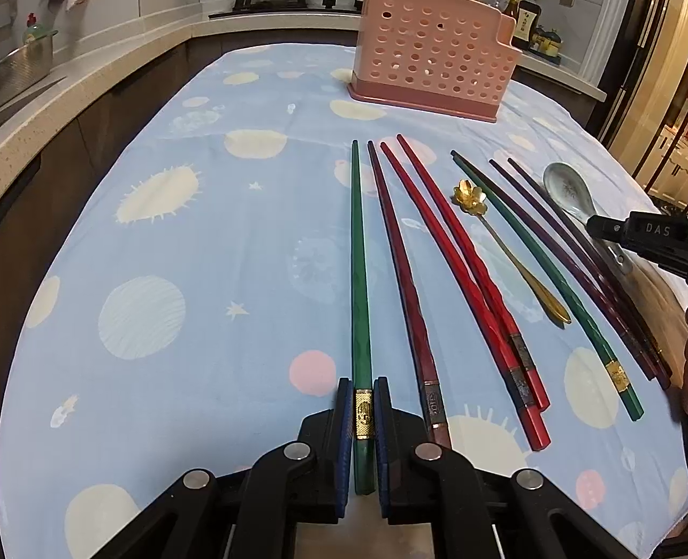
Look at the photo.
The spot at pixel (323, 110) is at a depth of 28.8 cm.
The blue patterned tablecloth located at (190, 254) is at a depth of 16.1 cm.
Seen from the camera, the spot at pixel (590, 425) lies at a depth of 11.7 cm.
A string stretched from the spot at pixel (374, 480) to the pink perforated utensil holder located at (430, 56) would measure 36.5 cm.
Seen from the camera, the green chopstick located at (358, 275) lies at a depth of 16.1 cm.
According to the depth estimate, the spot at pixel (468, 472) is 6.5 cm from the camera.
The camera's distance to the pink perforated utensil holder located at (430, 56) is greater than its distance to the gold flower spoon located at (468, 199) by 7.4 cm.
